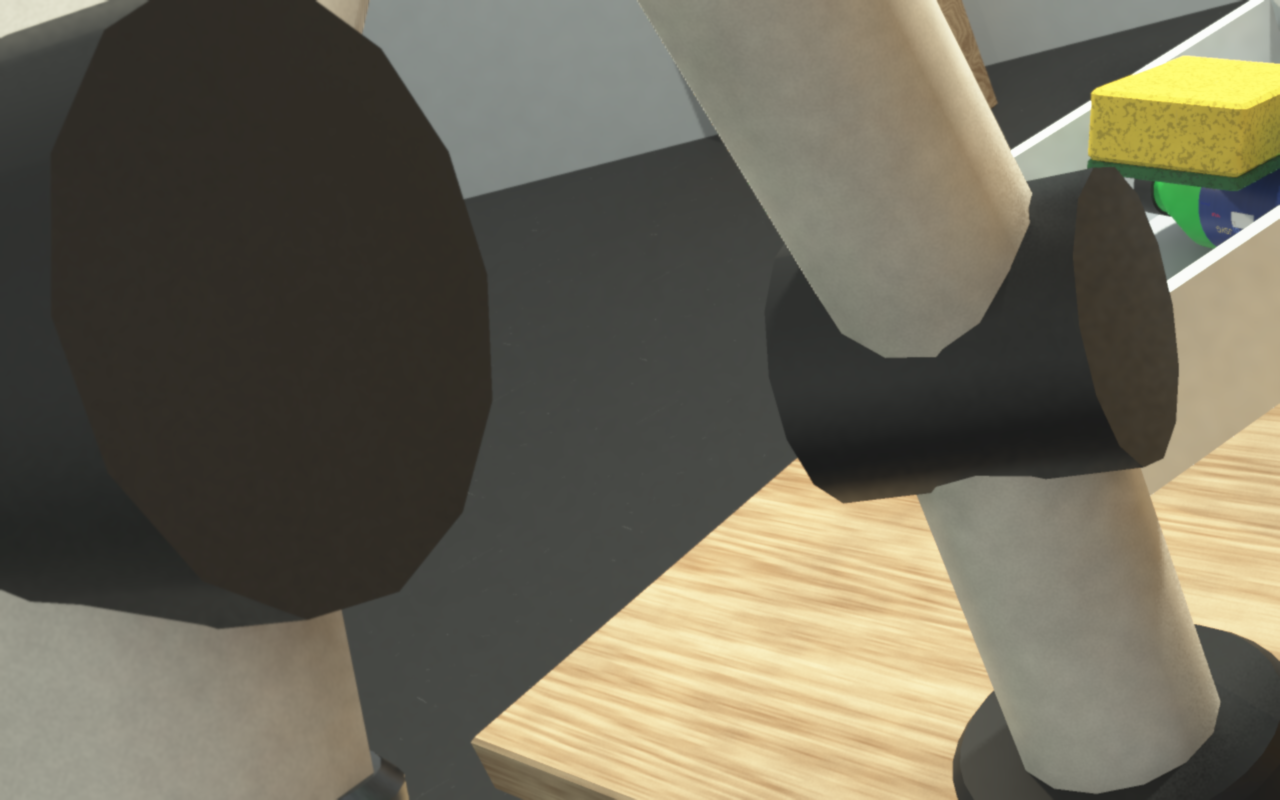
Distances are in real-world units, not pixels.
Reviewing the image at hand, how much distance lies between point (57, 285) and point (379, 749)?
86.50 inches

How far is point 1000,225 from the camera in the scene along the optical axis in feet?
1.77

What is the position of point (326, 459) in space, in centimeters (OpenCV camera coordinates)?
(-4.2, 0.8, 26.8)

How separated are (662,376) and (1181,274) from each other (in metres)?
2.18

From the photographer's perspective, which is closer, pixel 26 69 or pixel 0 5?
pixel 26 69

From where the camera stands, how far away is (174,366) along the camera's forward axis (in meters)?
0.25

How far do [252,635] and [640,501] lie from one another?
2.39 m

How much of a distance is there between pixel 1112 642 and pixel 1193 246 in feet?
1.46

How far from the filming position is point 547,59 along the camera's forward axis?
3.92 meters

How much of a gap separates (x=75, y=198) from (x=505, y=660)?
223.1 cm

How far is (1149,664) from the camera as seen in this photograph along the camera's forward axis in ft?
1.99

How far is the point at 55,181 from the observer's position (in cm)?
23.4

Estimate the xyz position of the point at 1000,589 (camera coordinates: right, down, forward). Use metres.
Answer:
(0.107, 0.056, 0.599)

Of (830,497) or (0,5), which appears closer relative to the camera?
(0,5)

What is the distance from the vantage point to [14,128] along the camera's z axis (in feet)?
0.80

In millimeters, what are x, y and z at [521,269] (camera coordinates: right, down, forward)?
(-215, -237, 3649)

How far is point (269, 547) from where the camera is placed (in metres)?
0.26

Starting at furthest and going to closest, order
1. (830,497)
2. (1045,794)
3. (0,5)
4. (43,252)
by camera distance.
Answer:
(830,497)
(1045,794)
(0,5)
(43,252)

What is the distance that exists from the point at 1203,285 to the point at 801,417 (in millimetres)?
301

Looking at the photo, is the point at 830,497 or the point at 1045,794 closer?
the point at 1045,794

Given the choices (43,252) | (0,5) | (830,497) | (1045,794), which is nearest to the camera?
(43,252)

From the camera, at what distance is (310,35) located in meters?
0.28

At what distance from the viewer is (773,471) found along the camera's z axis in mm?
2590
